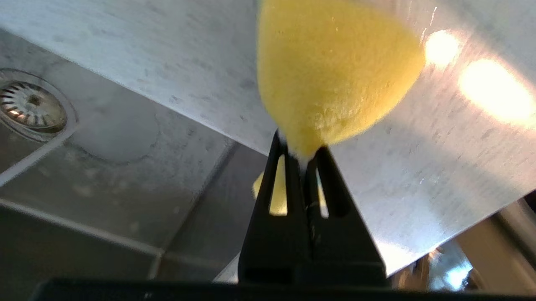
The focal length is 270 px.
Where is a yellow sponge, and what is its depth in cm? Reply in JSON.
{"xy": [341, 57], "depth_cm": 9.2}
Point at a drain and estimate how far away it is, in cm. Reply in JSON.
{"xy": [36, 109], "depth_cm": 35.8}
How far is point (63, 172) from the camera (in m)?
0.414
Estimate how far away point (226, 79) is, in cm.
12.6
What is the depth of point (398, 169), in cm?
15.1
